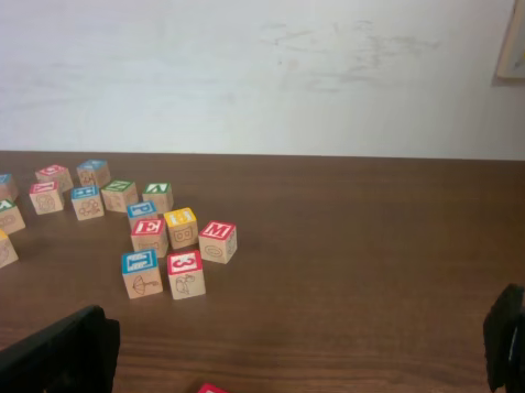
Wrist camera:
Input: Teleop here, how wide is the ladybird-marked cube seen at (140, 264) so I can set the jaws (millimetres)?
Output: 31 millimetres
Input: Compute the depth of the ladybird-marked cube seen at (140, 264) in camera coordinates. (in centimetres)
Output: 32.8 centimetres
